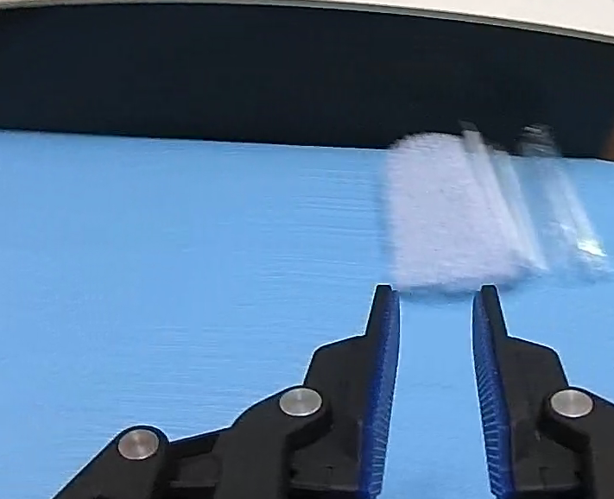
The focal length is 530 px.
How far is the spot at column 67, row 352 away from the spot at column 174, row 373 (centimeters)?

5.5 centimeters

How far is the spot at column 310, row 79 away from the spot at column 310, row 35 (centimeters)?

2.8 centimeters

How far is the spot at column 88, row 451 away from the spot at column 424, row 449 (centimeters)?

13.8 centimeters

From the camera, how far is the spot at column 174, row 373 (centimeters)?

22.6 centimeters

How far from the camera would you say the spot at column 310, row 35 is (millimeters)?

274 millimeters

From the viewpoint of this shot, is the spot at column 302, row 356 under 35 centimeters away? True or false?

true

